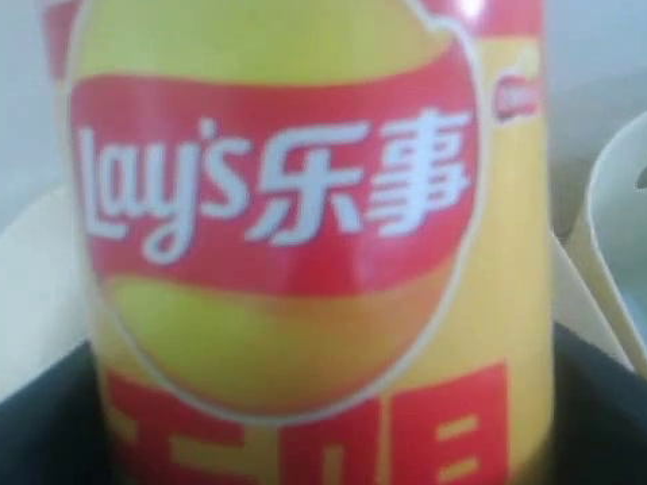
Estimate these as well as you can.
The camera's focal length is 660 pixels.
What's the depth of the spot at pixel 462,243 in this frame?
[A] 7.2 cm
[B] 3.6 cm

A

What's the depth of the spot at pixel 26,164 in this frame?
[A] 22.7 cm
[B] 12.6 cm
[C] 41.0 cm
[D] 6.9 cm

A

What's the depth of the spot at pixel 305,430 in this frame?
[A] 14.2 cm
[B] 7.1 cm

B

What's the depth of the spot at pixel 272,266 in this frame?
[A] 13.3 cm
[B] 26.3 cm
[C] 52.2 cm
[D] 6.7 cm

D

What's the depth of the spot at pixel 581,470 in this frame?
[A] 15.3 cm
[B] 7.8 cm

B

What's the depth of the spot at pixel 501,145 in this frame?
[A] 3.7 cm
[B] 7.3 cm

B

